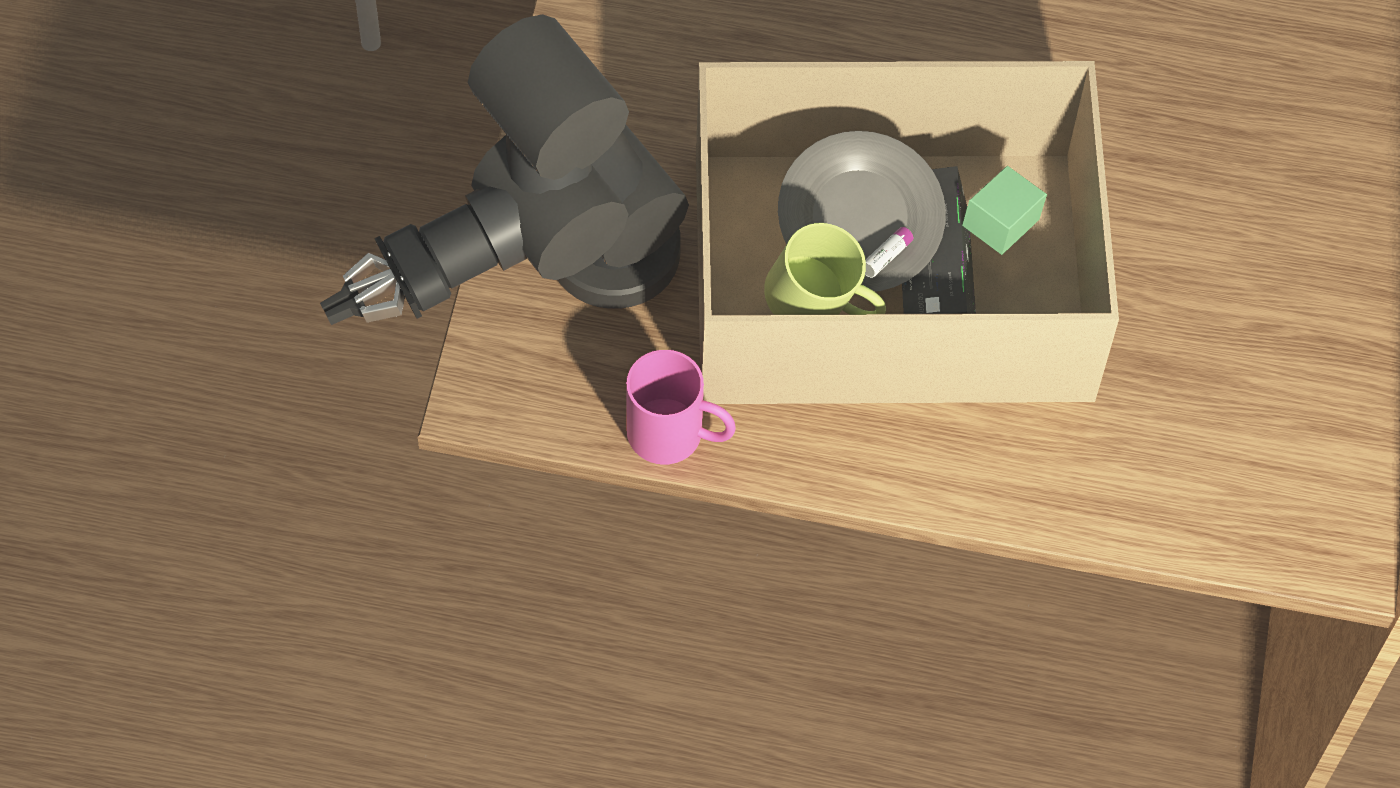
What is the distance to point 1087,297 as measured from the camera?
3071 mm

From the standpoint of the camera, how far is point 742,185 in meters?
3.178

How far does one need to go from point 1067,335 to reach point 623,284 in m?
0.460

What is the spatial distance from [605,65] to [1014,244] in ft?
1.583

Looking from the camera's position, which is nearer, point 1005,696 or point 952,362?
point 952,362

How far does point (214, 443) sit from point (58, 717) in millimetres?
425

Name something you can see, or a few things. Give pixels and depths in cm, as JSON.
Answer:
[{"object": "mug", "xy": [819, 274], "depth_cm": 300.3}, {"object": "plate", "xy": [867, 198], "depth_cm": 304.8}]

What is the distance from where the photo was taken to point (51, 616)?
12.753ft

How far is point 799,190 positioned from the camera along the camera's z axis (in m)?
3.037

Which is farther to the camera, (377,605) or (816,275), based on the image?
(377,605)

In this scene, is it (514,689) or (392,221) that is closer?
(514,689)

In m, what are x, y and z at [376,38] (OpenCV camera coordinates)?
(-0.459, -0.504, 4.288)

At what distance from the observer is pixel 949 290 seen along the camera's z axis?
9.864 feet

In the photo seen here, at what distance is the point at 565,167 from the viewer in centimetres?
280.5

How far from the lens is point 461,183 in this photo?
4207mm

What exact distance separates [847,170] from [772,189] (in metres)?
0.143

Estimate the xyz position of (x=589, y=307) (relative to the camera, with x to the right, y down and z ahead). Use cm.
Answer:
(-11.4, -8.9, 310.8)

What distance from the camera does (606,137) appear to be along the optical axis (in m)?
2.810
